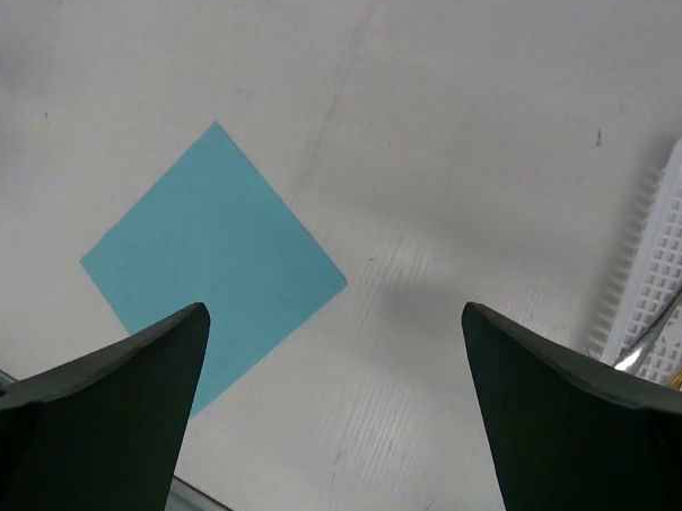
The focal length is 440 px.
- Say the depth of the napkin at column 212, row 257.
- roughly 40.9 centimetres
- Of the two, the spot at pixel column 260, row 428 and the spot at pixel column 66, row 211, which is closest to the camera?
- the spot at pixel column 260, row 428
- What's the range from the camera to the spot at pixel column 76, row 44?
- roughly 46.1 centimetres
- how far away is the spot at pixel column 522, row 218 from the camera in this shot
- roughly 34.9 centimetres
